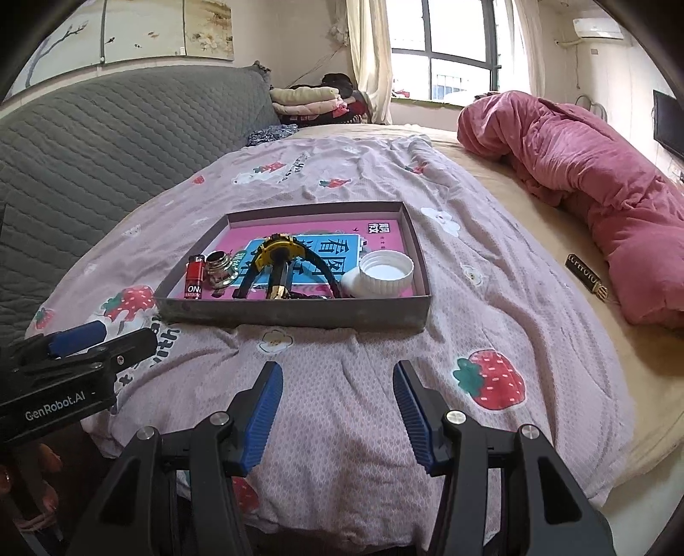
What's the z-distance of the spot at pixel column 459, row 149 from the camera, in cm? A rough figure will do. 91 cm from the camera.
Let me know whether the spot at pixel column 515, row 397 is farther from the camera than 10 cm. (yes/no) yes
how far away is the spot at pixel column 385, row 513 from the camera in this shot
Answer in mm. The camera is 134 mm from the spot at pixel column 385, row 513.
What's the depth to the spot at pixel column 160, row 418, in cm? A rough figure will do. The camera is 18 cm from the spot at pixel column 160, row 418.
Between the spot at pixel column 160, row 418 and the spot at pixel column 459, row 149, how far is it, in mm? Roughly 1257 mm.
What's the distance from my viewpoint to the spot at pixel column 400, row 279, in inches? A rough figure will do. Its depth is about 9 in.
